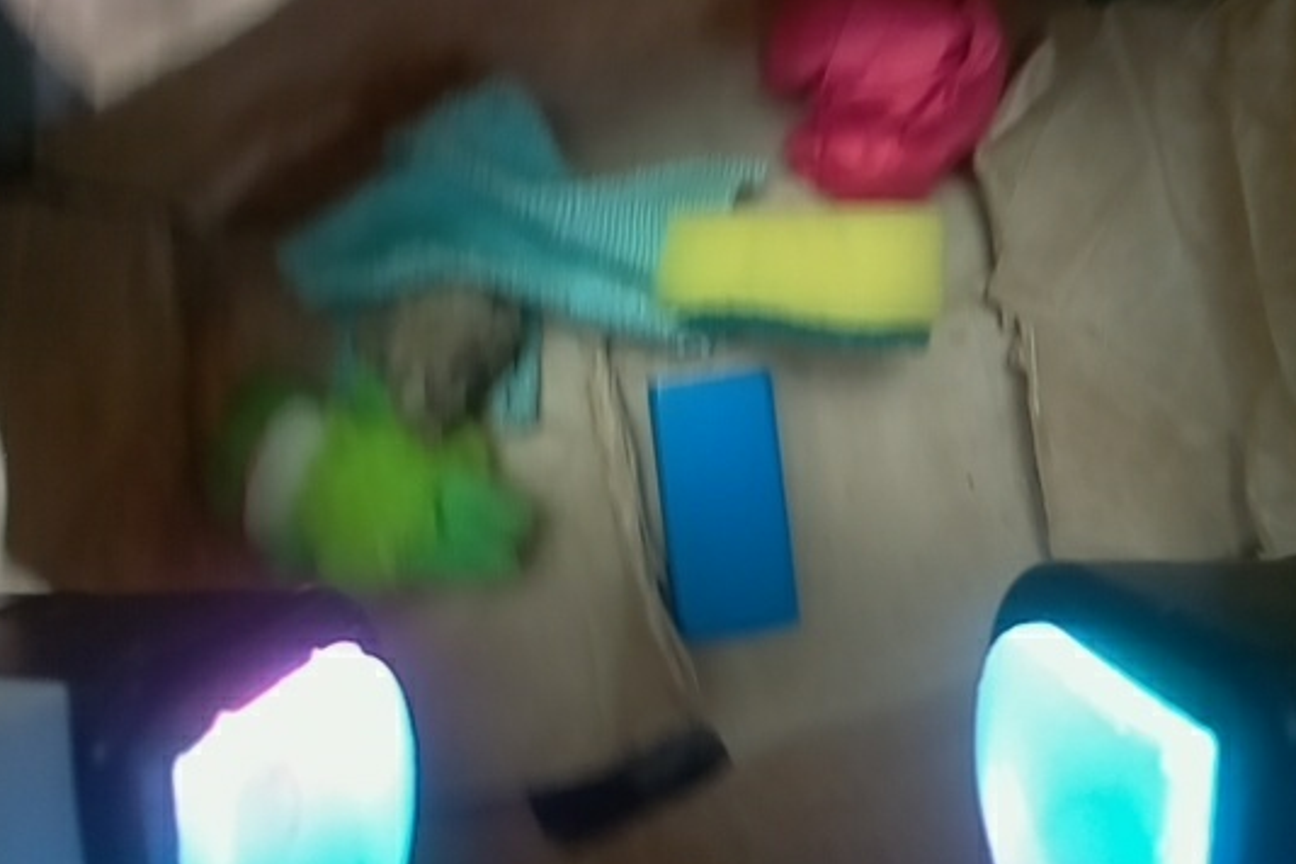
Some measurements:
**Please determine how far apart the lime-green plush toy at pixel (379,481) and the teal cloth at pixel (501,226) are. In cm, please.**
6.2 centimetres

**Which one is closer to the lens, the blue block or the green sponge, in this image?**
the green sponge

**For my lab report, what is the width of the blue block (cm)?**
2.9 centimetres

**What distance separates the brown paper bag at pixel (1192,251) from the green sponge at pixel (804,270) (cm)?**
11.7 centimetres

